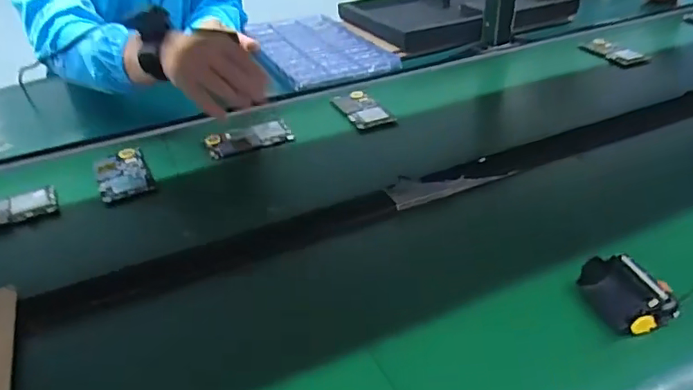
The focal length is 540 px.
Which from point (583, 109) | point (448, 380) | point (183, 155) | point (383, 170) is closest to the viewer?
point (448, 380)

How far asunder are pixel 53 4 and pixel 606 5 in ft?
4.705

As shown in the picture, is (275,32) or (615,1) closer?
(275,32)

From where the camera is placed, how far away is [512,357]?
0.473 m

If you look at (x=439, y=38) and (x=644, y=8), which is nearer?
(x=439, y=38)

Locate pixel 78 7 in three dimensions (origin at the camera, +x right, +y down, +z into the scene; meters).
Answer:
(-0.411, -0.287, 0.821)

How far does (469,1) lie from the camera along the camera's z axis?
3.919ft

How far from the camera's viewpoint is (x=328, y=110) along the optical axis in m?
0.838

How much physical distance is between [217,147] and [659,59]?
3.420 feet

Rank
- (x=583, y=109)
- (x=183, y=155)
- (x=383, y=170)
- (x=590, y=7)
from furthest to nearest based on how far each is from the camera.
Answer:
(x=590, y=7), (x=583, y=109), (x=383, y=170), (x=183, y=155)

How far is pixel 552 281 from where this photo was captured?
517 mm

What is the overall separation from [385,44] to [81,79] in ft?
1.762

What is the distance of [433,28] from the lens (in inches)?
41.44

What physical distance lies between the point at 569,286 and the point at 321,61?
0.636 meters

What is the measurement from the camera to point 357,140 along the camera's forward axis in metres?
0.809

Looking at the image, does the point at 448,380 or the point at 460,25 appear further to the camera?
the point at 460,25

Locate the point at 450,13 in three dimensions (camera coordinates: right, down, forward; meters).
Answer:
(0.221, -0.387, 1.145)

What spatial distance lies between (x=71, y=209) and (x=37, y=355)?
237mm

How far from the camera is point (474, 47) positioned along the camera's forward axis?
1028 millimetres

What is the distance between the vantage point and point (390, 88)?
0.884m

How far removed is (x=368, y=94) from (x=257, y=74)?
245 mm

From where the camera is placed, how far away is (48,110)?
1037 mm

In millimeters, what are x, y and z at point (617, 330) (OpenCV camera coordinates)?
(234, 118, 469)
